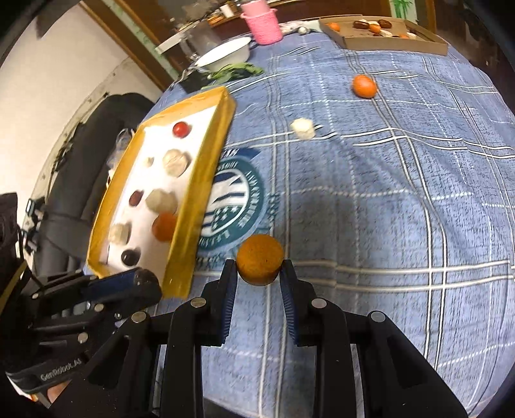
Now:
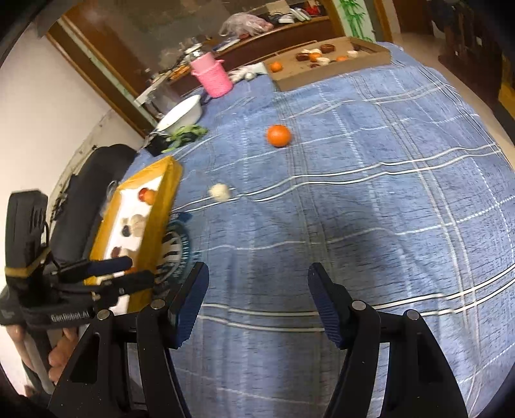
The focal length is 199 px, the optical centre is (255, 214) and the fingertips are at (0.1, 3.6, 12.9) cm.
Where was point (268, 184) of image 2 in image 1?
[360, 130]
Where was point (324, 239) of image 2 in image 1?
[430, 195]
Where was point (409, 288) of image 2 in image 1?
[491, 253]
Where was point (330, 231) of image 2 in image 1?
[435, 188]
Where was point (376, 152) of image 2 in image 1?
[454, 128]
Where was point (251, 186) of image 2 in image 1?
[340, 129]
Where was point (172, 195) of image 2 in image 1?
[226, 129]
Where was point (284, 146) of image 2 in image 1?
[369, 97]
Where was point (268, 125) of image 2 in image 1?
[347, 75]
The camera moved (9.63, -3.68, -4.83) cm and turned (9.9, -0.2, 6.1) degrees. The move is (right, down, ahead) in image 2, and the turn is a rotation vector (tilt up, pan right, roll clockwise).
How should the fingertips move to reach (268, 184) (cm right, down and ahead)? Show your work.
Match in image 1: (360, 130)
Lens distortion: too large to triangulate
Depth ≈ 24.9 cm
Right of the camera = (x − centre x) × depth ÷ focal length = (268 − 255) × 24.9 ÷ 199 = 1.6 cm
Down from the camera = (y − centre y) × depth ÷ focal length = (184 − 214) × 24.9 ÷ 199 = -3.8 cm
From the fingertips = (right, down, depth) − fingertips = (1.6, -3.8, 24.9) − (0.1, 3.6, 12.9) = (1.5, -7.4, 12.0) cm
Would the fingertips close on that exact spot? no
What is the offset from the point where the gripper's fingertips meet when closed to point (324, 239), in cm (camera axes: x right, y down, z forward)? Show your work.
Match in image 1: (430, 195)
Lens distortion: too large to triangulate
Depth ≈ 18.0 cm
Right of the camera ≈ 6.6 cm
Down from the camera ≈ 2.4 cm
From the fingertips = (right, down, depth) − fingertips = (6.6, 2.4, 18.0) − (0.1, 3.6, 12.9) = (6.5, -1.2, 5.1) cm
Would the fingertips close on that exact spot? no
